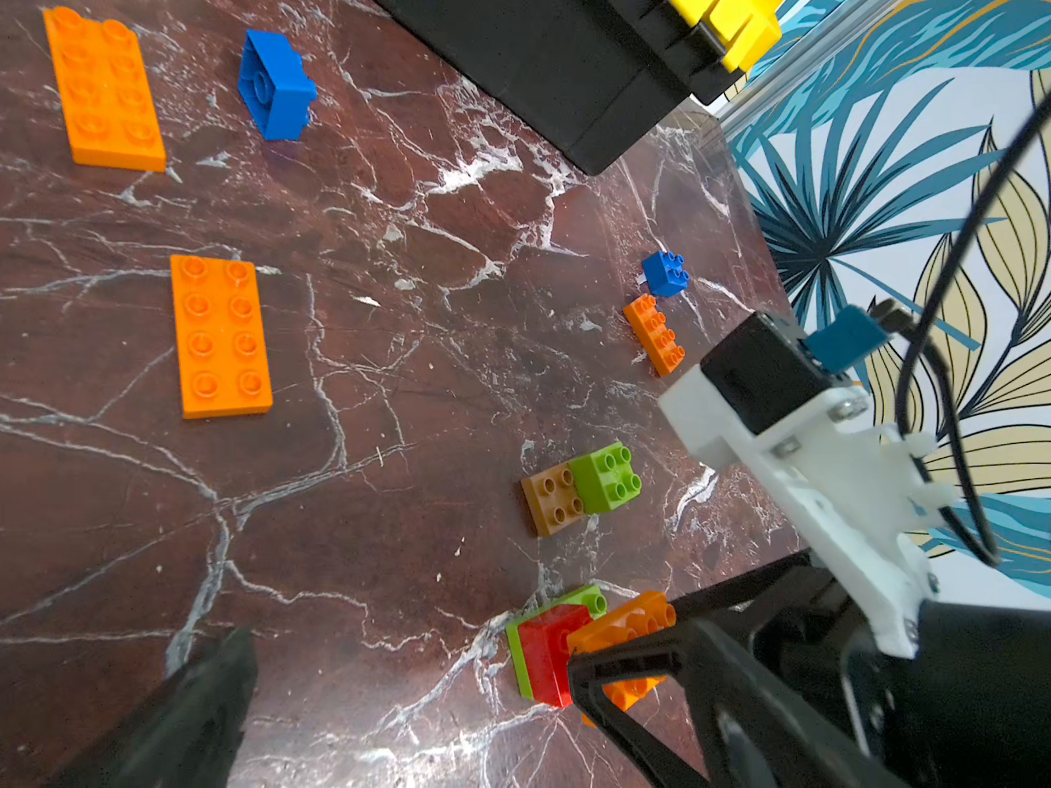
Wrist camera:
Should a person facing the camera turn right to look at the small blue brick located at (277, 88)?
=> yes
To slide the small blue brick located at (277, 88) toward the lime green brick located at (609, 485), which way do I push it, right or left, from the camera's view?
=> right
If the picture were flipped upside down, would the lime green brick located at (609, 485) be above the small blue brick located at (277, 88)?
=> yes
